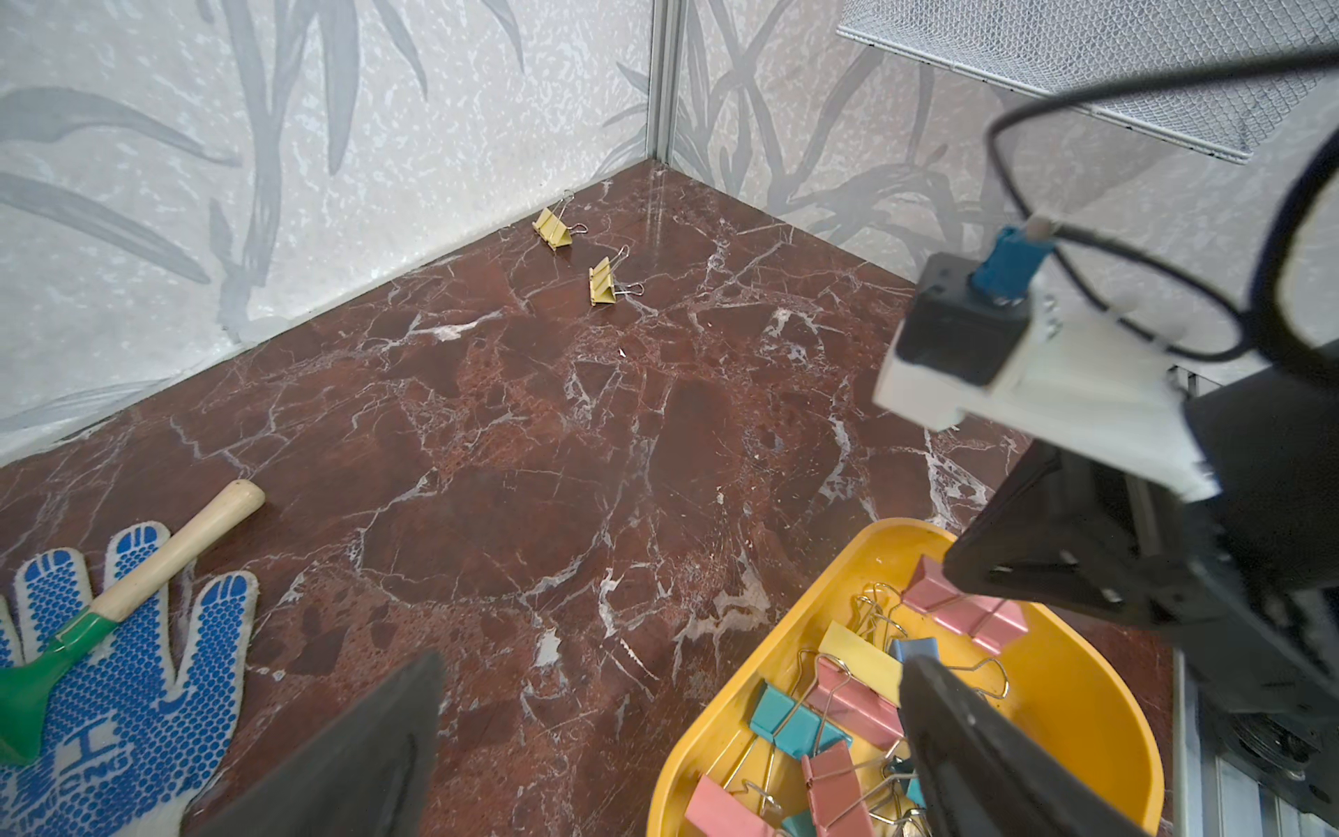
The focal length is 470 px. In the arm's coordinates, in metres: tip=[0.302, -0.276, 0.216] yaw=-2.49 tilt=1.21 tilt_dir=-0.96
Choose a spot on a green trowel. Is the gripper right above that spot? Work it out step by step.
Green trowel: at (146, 572)
Going straight down, the gripper lands at: (631, 799)
Gap right in the picture ~ -0.288 m
Gap up in the picture ~ 0.095 m
Picture right, in the arm's axes = (cos(yaw), sin(yaw)) = (cos(-2.49), sin(-2.49)) = (-0.795, -0.606)
Picture up, in the arm's axes = (-sin(yaw), cos(yaw)) = (0.606, -0.795)
Move = gap right * picture right + gap up * picture up = -0.288 * (-0.795, -0.606) + 0.095 * (0.606, -0.795) = (0.287, 0.099) m
Goal = tip + move = (0.302, -0.276) + (0.287, 0.099) = (0.589, -0.177) m
Length of the move = sqrt(0.287**2 + 0.099**2) = 0.304 m
Lined up (within 0.02 m)? 0.304 >= 0.02, so no
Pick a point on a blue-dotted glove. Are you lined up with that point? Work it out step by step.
Blue-dotted glove: at (122, 697)
Going straight down, the gripper lands at: (631, 799)
Gap right in the picture ~ -0.270 m
Gap up in the picture ~ 0.039 m
Picture right, in the arm's axes = (cos(yaw), sin(yaw)) = (cos(-2.49), sin(-2.49)) = (-0.795, -0.606)
Picture up, in the arm's axes = (-sin(yaw), cos(yaw)) = (0.606, -0.795)
Move = gap right * picture right + gap up * picture up = -0.270 * (-0.795, -0.606) + 0.039 * (0.606, -0.795) = (0.238, 0.133) m
Goal = tip + move = (0.302, -0.276) + (0.238, 0.133) = (0.540, -0.143) m
Length of the move = sqrt(0.238**2 + 0.133**2) = 0.273 m
Lined up (within 0.02 m)? 0.273 >= 0.02, so no
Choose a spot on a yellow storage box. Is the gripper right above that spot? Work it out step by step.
Yellow storage box: at (1085, 697)
Going straight down, the gripper lands at: (631, 799)
Gap right in the picture ~ 0.244 m
Gap up in the picture ~ 0.038 m
Picture right, in the arm's axes = (cos(yaw), sin(yaw)) = (cos(-2.49), sin(-2.49)) = (-0.795, -0.606)
Picture up, in the arm's axes = (-sin(yaw), cos(yaw)) = (0.606, -0.795)
Move = gap right * picture right + gap up * picture up = 0.244 * (-0.795, -0.606) + 0.038 * (0.606, -0.795) = (-0.171, -0.178) m
Goal = tip + move = (0.302, -0.276) + (-0.171, -0.178) = (0.131, -0.454) m
Length of the move = sqrt((-0.171)**2 + (-0.178)**2) = 0.247 m
Lined up (within 0.02 m)? 0.247 >= 0.02, so no
